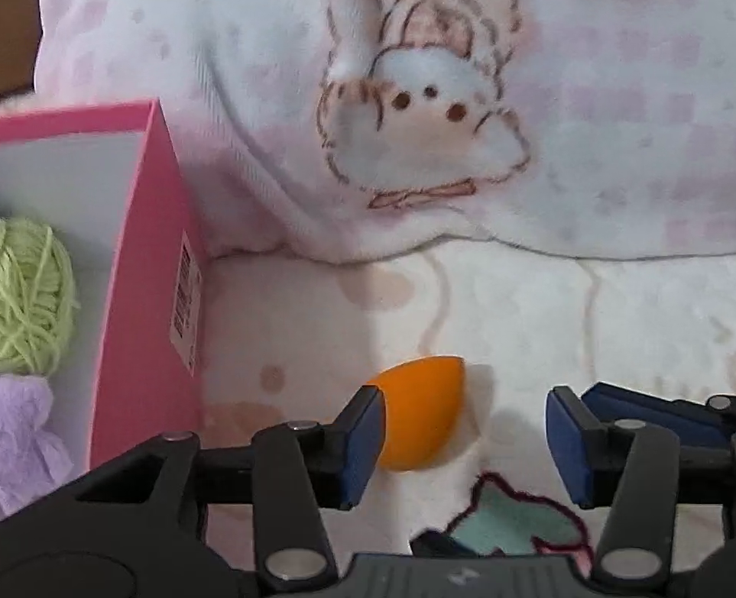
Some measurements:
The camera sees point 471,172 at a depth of 25 cm.
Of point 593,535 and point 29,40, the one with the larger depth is point 29,40.
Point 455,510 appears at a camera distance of 22 cm.
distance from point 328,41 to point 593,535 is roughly 24 cm
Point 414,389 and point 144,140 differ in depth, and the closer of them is point 144,140.
